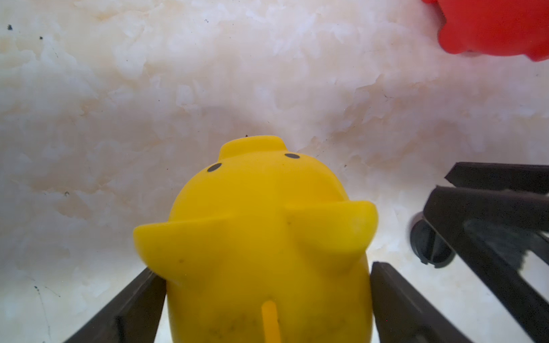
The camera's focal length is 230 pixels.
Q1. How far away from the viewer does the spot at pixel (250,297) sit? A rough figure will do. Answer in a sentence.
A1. The range from the camera to the spot at pixel (250,297) is 3 inches.

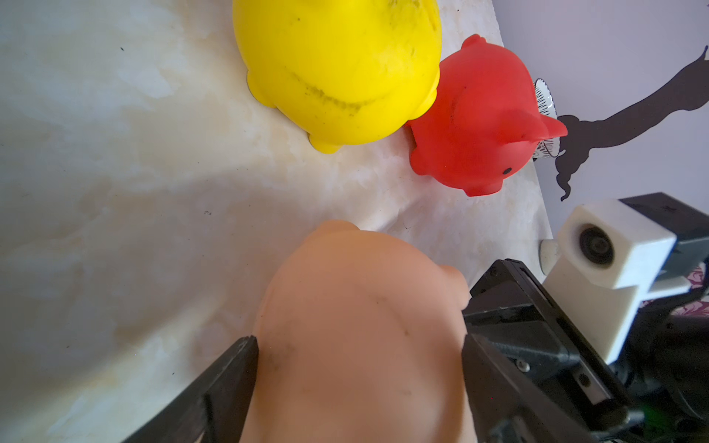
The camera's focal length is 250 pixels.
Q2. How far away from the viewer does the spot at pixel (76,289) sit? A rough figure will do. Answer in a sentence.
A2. The range from the camera to the spot at pixel (76,289) is 4 inches.

